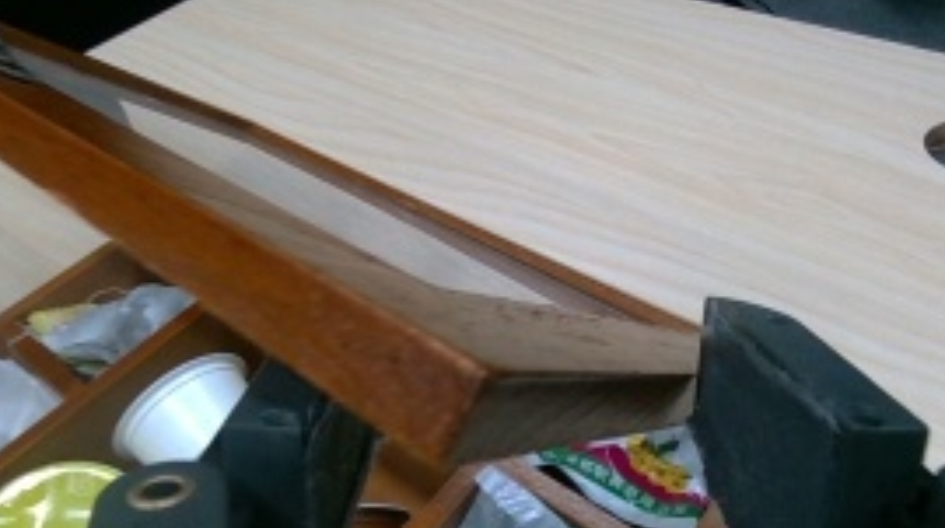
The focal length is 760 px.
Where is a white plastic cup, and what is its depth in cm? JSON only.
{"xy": [173, 417], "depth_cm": 25.3}
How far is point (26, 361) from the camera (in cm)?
27.1
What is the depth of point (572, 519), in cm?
20.6
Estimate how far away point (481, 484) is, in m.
0.213
